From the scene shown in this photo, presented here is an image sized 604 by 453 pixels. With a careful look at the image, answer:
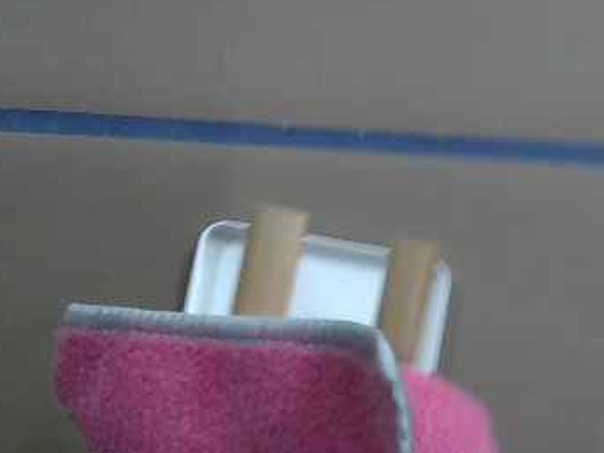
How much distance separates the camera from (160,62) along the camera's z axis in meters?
0.361

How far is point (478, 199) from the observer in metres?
0.356

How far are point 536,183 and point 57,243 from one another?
0.686ft

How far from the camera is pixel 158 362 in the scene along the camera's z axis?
19.6cm

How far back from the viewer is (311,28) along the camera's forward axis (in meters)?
0.362

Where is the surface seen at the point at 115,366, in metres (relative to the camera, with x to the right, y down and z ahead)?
(-0.045, 0.034, 0.201)

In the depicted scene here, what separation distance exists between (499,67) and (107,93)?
6.76 inches

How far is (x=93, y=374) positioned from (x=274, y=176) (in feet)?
0.553

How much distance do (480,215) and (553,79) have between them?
70 millimetres

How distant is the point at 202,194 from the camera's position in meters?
0.356

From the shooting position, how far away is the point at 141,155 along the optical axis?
1.172 feet

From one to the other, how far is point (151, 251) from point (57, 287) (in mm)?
42

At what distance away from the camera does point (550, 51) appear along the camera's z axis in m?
0.361

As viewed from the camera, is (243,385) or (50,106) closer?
(243,385)

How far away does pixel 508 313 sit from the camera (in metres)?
0.352

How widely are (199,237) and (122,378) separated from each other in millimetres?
158

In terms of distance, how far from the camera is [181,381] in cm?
19.3

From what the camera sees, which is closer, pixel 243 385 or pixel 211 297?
pixel 243 385

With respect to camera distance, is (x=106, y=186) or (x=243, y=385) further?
(x=106, y=186)

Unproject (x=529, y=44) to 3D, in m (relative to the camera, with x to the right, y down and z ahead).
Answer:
(0.102, -0.081, 0.362)

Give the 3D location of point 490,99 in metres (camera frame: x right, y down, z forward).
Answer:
(0.084, -0.057, 0.360)
